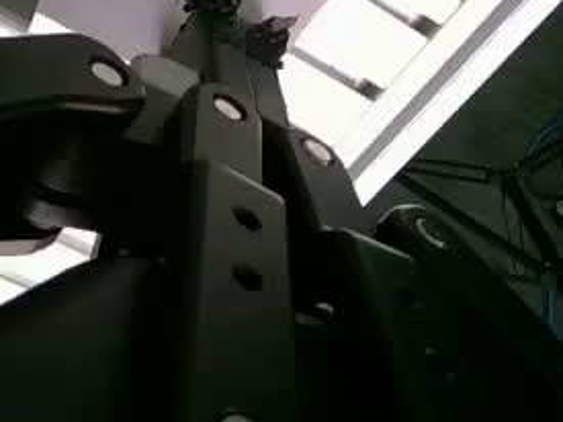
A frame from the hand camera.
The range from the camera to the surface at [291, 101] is 39.2cm.
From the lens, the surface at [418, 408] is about 8.1cm away.
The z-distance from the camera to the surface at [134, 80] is 11.5cm.
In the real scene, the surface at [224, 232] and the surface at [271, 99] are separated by 5.9cm, point to point.
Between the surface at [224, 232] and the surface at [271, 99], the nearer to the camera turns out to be the surface at [224, 232].
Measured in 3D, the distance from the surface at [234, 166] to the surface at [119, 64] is 2.5cm.
